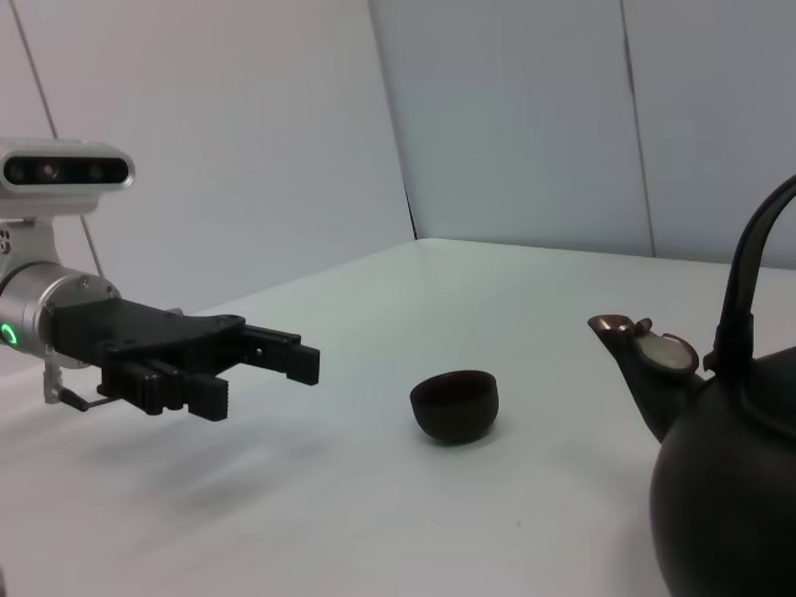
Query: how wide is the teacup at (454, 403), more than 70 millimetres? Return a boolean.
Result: False
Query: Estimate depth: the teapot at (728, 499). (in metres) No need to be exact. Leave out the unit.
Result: 0.21
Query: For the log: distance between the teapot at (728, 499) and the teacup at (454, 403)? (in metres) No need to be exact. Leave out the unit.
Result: 0.23
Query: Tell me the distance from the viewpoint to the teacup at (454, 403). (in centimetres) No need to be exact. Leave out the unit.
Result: 42
